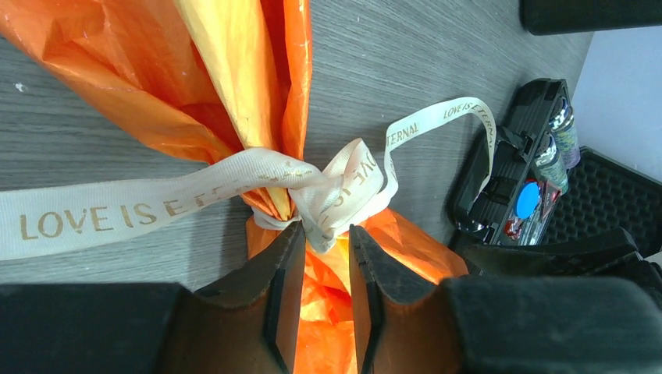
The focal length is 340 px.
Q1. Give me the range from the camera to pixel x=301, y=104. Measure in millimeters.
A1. Maybe 142 mm.

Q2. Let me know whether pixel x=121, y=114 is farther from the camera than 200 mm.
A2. No

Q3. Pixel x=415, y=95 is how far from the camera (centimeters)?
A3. I'd say 30.7 cm.

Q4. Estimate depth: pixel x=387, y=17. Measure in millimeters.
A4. The camera is 254 mm from pixel x=387, y=17.

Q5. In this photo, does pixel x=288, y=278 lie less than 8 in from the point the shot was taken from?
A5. Yes

